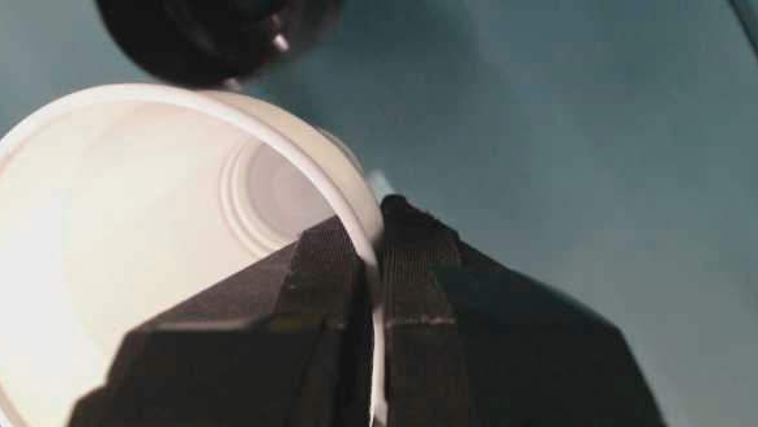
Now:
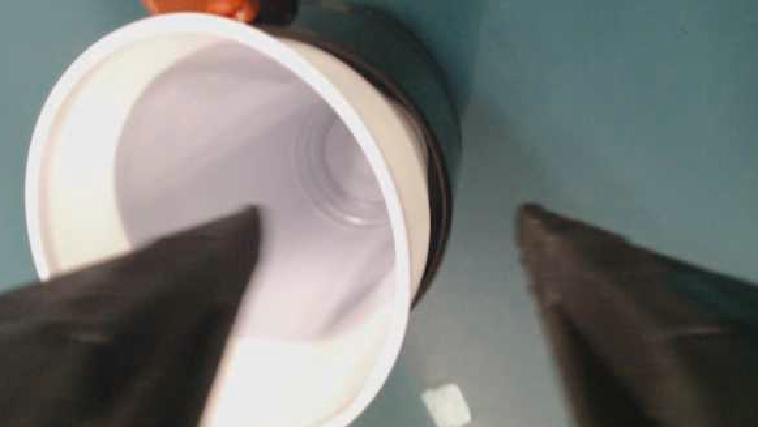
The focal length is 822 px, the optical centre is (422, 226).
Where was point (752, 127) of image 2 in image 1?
out of view
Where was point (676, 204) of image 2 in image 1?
[525, 18]
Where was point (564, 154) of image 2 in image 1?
out of view
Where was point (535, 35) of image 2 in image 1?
out of view
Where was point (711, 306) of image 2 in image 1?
on the gripper
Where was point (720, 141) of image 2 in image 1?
out of view
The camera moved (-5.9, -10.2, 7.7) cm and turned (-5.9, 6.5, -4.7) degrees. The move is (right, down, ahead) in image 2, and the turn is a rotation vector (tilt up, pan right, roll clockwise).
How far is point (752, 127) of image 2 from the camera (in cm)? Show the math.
In image 1: out of view, so can't triangulate
Depth ≈ 21.8 cm
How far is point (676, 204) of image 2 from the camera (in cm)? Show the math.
In image 1: (525, 18)
Lens distortion: small
Corrected for the turn = (525, 18) rotated by (5.9, -6.5, 4.7) degrees = (454, -67)
Disparity in y = -67 - 204 = -271 px
Pixels from centre = -67 - 226 = -293 px
Depth = (focal length × move down - pixels from centre × move ahead) / disparity = (822 × (-10.2) - (-293) × 7.7) / (-271) = (-8384.4 - (-2256.1)) / (-271) = -6128.3 / (-271) = 22.6 cm
